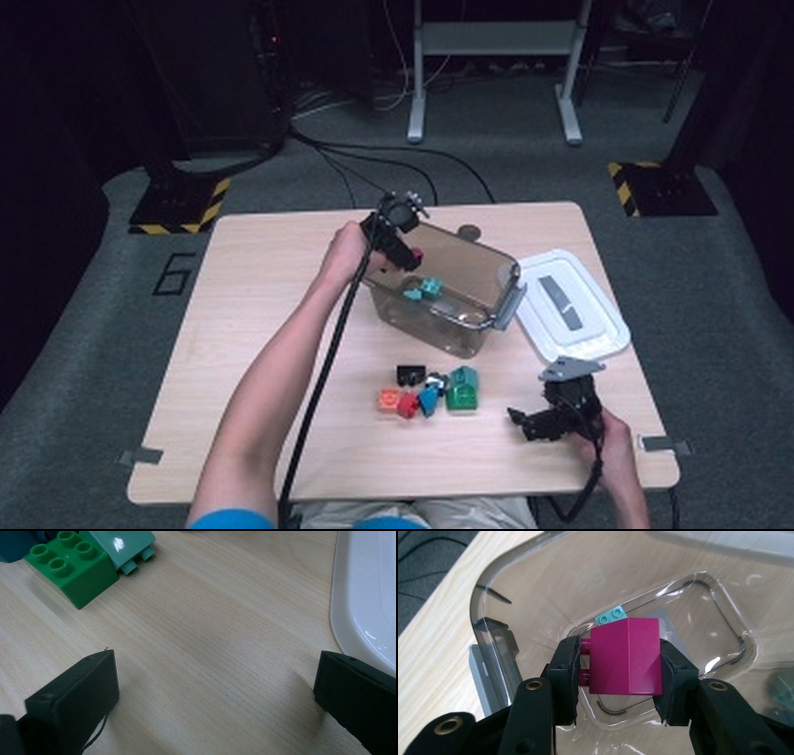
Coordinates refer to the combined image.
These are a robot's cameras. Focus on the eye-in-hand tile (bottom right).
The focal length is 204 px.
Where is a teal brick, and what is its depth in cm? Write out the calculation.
Pixel: (611, 616)
Edge pixels: (595, 619), (623, 611)
Apparent size = sqrt((623 - 595)^2 + (619 - 611)^2) = 29 px
True size: about 3.2 cm
Depth = focal length * true size / apparent size = 204 * 3.2 / 29 = 22.5 cm
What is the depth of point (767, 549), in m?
0.223
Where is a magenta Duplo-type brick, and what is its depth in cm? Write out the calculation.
Pixel: (627, 657)
Edge pixels: (621, 620), (621, 694)
Apparent size = 694 - 620 = 74 px
True size: about 3.4 cm
Depth = focal length * true size / apparent size = 204 * 3.4 / 74 = 9.4 cm
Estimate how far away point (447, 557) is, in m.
1.052
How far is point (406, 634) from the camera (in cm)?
27.4
